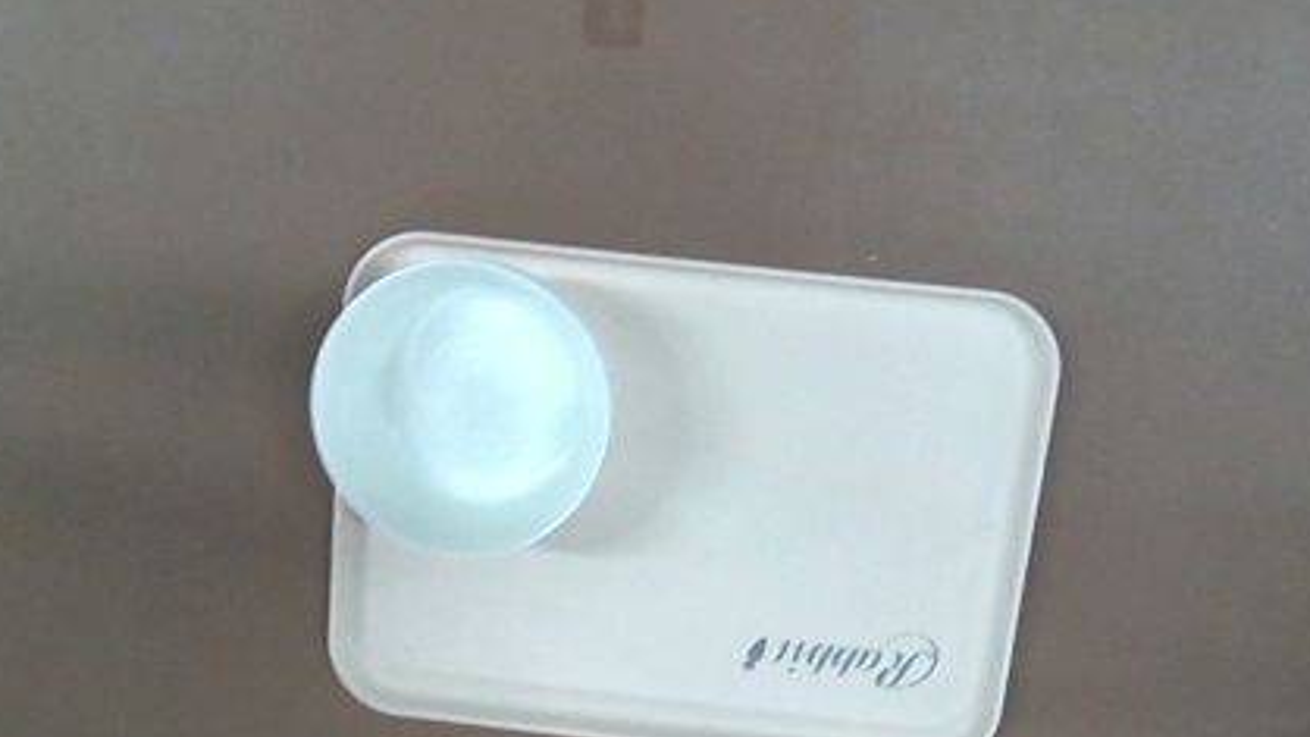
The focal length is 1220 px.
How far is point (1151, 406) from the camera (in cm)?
52.3
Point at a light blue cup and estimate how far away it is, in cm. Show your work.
Position in the image: (459, 387)
Endpoints: (460, 261), (460, 553)
Apparent size = 553 - 261 = 292 px
Actual size ≈ 11.8 cm
Distance = focal length × actual size / apparent size = 1220 × 11.8 / 292 = 49.3 cm
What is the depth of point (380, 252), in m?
0.527
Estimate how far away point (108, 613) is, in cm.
57.2
